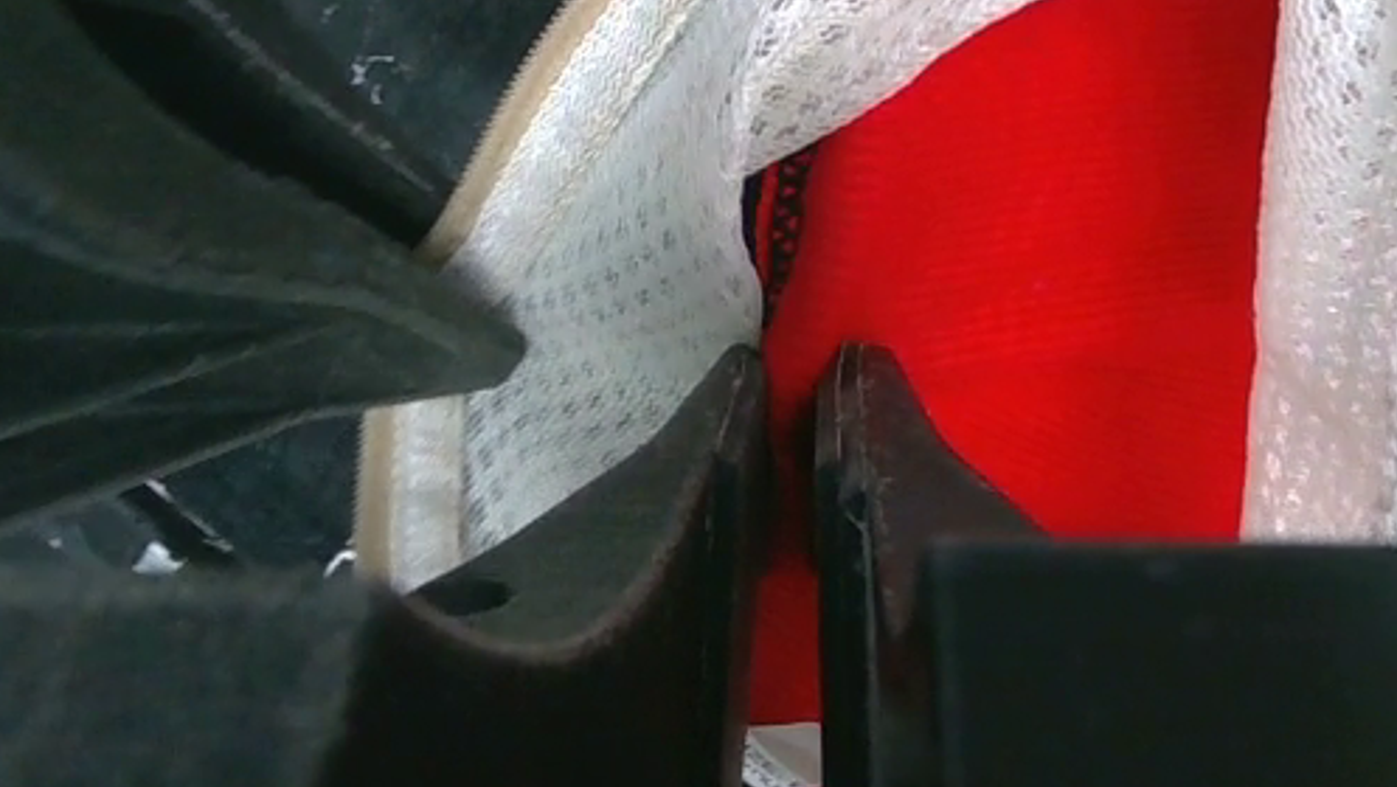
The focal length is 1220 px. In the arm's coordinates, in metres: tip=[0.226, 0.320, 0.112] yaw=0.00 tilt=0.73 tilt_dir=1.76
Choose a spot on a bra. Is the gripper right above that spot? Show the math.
Bra: at (1049, 245)
Where the gripper would land: (807, 355)
Offset right in the picture ≈ 0.031 m
Offset up in the picture ≈ 0.014 m
Picture right, in the arm's axes = (cos(yaw), sin(yaw)) = (cos(0.00), sin(0.00)) = (1.000, 0.000)
Picture up, in the arm's axes = (-sin(yaw), cos(yaw)) = (0.000, 1.000)
Move = offset right × picture right + offset up × picture up = 0.031 × (1.000, 0.000) + 0.014 × (0.000, 1.000) = (0.031, 0.014) m
New position = tip + move = (0.226, 0.320) + (0.031, 0.014) = (0.257, 0.334) m
Length of the move = √(0.031² + 0.014²) = 0.034 m
Lined up (within 0.02 m)? 0.034 ≥ 0.02, so no
